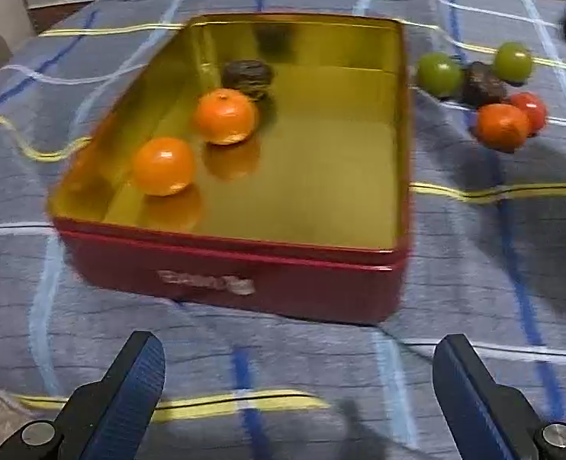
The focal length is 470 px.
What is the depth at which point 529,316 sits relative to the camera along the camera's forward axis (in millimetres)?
210

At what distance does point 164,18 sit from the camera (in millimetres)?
470

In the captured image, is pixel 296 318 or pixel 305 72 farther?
pixel 305 72

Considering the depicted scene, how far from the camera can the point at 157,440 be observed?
209mm

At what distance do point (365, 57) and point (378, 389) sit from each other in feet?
0.883

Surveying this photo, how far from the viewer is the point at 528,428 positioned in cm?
7.3

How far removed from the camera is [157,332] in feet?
0.709

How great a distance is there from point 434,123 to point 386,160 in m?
0.051

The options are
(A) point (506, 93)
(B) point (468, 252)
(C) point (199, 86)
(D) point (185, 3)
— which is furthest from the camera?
(D) point (185, 3)

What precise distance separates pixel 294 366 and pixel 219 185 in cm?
13.0

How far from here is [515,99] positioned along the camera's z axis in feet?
0.983

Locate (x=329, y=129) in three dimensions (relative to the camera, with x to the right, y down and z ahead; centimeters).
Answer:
(3.3, -7.0, 32.1)

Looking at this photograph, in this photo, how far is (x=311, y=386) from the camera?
0.201 meters

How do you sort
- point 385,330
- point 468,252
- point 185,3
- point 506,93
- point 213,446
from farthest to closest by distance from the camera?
point 185,3, point 506,93, point 468,252, point 385,330, point 213,446

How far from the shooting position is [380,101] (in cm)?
34.2

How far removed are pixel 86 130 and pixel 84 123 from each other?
0.013 m

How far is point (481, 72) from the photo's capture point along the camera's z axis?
12.56 inches

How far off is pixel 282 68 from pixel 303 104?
0.192ft

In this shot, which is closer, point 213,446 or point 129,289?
point 213,446

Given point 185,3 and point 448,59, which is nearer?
point 448,59

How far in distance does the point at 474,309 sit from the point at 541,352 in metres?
0.041

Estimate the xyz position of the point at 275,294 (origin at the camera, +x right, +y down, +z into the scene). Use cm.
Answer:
(-0.3, 3.0, 21.3)

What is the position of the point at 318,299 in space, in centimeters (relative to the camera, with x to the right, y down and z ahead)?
(1.6, 3.1, 20.9)
